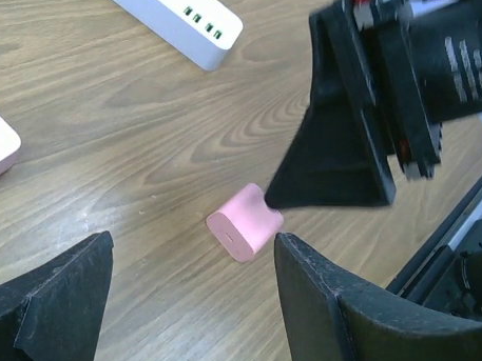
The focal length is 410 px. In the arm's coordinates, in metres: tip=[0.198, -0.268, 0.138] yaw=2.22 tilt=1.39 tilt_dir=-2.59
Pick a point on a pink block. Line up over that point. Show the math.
Pink block: pixel (245, 223)
Where the gripper would land: (103, 308)
Gap right in the image ≈ 0.086 m
Gap up in the image ≈ 0.062 m
Image right, in the arm's axes = (cos(yaw), sin(yaw)) = (cos(2.22), sin(2.22)) = (-0.605, 0.797)
Image up, in the arm's axes = (-sin(yaw), cos(yaw)) = (-0.797, -0.605)
Move = gap right × image right + gap up × image up = 0.086 × (-0.605, 0.797) + 0.062 × (-0.797, -0.605) = (-0.101, 0.031) m
Goal = tip + move = (0.198, -0.268) + (-0.101, 0.031) = (0.097, -0.237) m
Length of the move = √((-0.101)² + 0.031²) = 0.106 m
Lined up before the move (within 0.02 m)? 0.106 ≥ 0.02, so no
